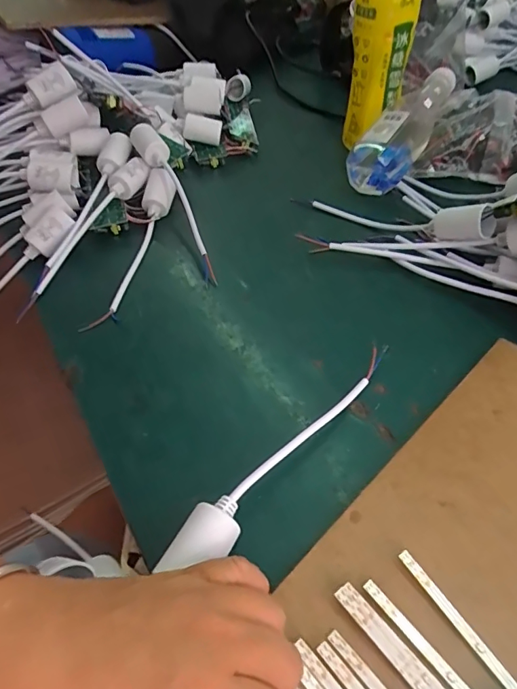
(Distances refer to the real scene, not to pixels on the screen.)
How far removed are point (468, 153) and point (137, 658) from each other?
53.0 centimetres

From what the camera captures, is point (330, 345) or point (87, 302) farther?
point (87, 302)

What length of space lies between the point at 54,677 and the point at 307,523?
0.146m

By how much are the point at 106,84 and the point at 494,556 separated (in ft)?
1.985

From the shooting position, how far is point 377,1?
448 millimetres

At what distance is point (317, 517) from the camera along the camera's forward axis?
27.7 centimetres

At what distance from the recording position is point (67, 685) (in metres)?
0.165

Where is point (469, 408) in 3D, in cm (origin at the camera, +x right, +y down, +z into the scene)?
(14.0, 4.2, 31.6)

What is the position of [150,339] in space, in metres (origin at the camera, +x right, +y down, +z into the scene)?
(-0.086, -0.004, 0.380)

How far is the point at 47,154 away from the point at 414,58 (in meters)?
0.455

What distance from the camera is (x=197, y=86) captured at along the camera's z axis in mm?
551

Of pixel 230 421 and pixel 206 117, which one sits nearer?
pixel 230 421

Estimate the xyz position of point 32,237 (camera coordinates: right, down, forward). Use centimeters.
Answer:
(-21.0, -9.9, 44.4)

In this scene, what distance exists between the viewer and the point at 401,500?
0.276 meters

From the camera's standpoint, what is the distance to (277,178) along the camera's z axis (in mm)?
542

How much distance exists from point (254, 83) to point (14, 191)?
0.381 m

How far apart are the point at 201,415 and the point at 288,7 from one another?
31.76 inches

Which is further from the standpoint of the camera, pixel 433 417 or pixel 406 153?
pixel 406 153

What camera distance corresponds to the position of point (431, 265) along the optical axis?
0.412 meters

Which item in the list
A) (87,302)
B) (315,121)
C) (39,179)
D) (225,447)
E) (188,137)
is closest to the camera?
(225,447)

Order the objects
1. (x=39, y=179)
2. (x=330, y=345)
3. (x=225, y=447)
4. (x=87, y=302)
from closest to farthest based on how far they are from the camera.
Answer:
(x=225, y=447) < (x=330, y=345) < (x=87, y=302) < (x=39, y=179)

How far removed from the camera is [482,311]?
382 mm

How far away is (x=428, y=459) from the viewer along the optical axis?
292mm
